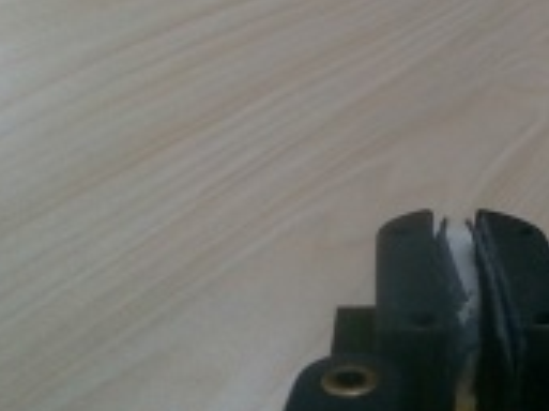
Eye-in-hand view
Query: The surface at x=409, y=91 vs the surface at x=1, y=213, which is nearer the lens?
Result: the surface at x=1, y=213
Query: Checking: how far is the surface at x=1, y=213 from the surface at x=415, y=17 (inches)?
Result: ~8.5 in
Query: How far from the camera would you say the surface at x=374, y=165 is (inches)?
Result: ~10.8 in
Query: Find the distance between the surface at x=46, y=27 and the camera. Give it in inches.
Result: ~11.8 in
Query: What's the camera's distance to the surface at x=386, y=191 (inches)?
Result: ~10.5 in
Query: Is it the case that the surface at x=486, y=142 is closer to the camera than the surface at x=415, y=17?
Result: yes
